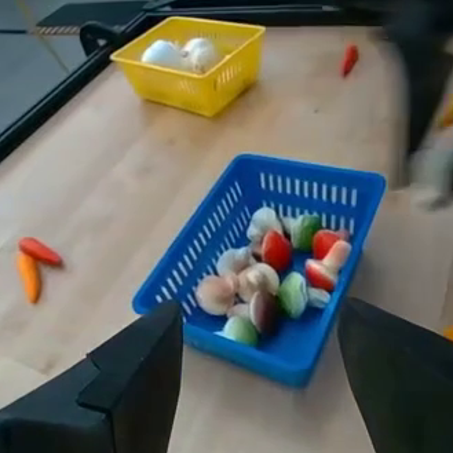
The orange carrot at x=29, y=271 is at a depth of 15 inches.
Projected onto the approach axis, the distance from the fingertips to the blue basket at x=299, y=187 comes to 9 inches.
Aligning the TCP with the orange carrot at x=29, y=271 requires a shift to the left.
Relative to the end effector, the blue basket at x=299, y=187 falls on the right.
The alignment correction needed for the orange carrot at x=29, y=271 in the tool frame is 7 inches to the left and 4 inches down.
